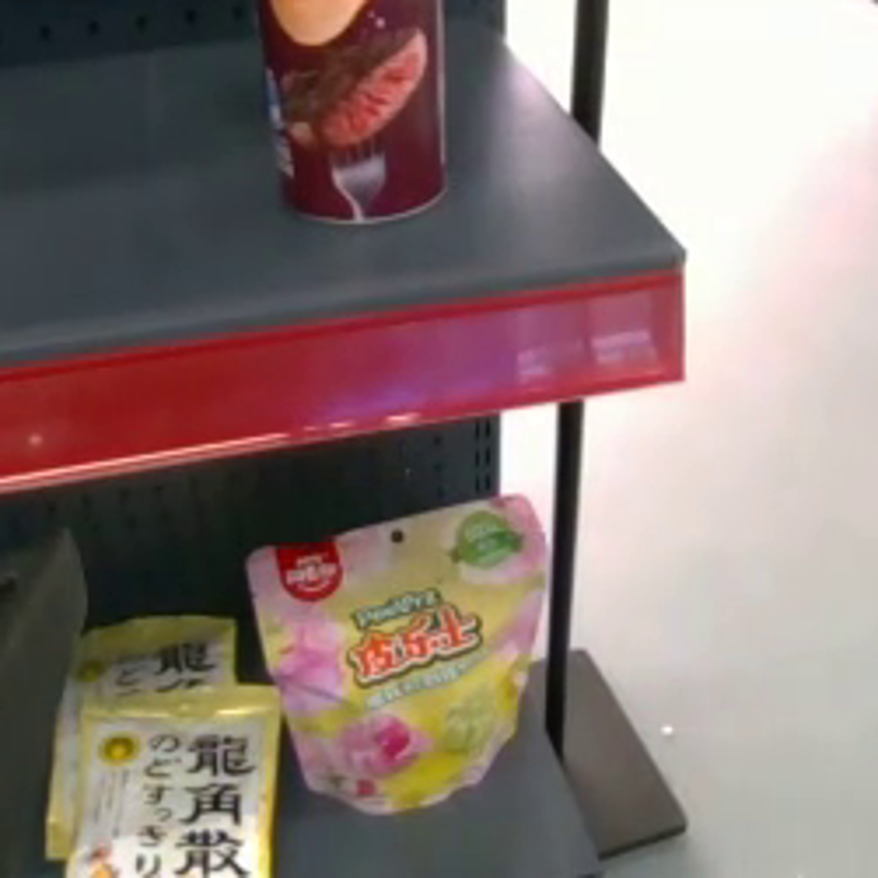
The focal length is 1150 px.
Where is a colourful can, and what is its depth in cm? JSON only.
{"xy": [376, 50], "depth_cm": 40.4}
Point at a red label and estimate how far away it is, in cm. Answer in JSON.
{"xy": [306, 561], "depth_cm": 65.5}
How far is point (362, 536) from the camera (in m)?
0.66
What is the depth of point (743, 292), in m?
2.38
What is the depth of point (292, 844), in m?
0.75
